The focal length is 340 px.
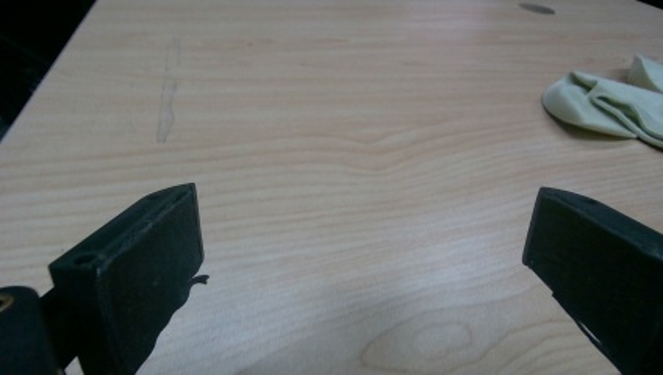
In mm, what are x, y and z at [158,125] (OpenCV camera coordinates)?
(-104, -37, 204)

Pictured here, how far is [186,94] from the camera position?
9.11 inches

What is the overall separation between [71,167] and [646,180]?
1.084 feet

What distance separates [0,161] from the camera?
17.0 centimetres

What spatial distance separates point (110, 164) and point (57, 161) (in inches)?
1.05

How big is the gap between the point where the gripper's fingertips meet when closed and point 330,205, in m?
0.057

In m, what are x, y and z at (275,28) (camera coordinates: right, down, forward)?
(-0.055, -0.157, 0.333)

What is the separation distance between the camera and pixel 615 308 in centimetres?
6.7

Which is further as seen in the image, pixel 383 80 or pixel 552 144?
pixel 383 80

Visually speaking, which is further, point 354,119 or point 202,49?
point 202,49

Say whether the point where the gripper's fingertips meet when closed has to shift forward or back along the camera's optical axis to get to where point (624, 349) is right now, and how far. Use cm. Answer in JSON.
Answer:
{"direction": "back", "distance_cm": 4.8}

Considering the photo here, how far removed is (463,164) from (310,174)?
0.305 feet

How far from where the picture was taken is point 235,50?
287mm

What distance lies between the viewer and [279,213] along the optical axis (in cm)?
16.3

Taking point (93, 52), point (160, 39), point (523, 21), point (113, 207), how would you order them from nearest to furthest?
1. point (113, 207)
2. point (93, 52)
3. point (160, 39)
4. point (523, 21)

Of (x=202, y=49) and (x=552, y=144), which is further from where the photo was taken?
(x=202, y=49)

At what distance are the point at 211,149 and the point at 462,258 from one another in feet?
0.471

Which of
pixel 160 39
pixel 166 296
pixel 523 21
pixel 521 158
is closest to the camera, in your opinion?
pixel 166 296

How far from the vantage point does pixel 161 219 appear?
71 mm

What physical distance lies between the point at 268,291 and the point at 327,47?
24.6 centimetres

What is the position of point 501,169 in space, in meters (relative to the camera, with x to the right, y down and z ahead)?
(0.102, -0.011, 0.203)

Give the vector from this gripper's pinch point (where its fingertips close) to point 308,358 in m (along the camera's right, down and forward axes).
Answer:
(-0.018, 0.052, 0.004)

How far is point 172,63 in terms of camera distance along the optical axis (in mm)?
262

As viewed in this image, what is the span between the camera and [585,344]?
0.426 feet

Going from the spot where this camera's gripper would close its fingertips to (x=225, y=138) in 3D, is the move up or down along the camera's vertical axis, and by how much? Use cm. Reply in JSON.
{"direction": "up", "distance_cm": 3.7}

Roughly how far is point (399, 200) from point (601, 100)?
0.647 feet

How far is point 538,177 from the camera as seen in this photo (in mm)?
201
